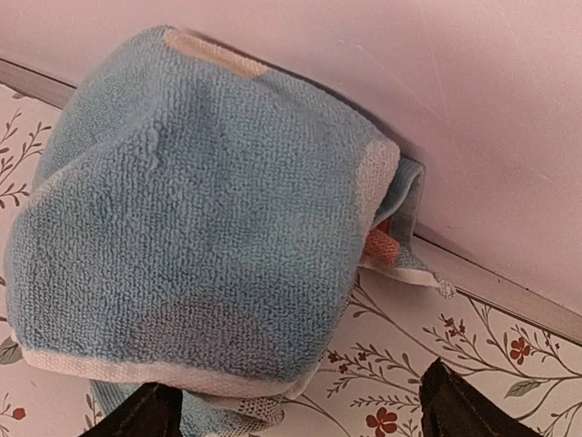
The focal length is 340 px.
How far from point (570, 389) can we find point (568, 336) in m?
0.035

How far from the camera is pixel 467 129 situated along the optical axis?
0.116 m

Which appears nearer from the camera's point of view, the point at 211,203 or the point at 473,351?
the point at 211,203

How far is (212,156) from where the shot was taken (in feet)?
0.296

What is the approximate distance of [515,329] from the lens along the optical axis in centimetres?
15.8

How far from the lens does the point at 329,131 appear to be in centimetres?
10.8

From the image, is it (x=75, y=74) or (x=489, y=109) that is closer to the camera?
(x=489, y=109)

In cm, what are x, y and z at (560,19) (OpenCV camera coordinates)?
(7.8, -5.8, 6.6)

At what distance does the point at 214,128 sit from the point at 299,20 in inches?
2.12

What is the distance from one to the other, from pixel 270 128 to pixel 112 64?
6.5 centimetres

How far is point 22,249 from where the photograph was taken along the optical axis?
0.272 ft

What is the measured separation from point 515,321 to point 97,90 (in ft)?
0.754

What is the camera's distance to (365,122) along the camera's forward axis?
0.121 metres

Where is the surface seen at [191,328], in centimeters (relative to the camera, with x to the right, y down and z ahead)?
(-2.6, 2.9, 8.5)

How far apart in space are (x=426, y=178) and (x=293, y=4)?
0.312ft

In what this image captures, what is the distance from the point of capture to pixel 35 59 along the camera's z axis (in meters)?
0.189

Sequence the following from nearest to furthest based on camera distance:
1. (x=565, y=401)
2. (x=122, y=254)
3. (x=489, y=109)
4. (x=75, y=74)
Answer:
(x=122, y=254) < (x=489, y=109) < (x=565, y=401) < (x=75, y=74)

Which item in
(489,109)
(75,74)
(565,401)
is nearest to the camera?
(489,109)

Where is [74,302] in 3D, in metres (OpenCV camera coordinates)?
(-0.061, 0.024, 0.081)

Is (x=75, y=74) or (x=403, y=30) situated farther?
(x=75, y=74)

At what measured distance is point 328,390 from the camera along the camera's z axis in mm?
136

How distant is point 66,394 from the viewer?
4.60 inches

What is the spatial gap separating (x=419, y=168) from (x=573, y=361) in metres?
0.169
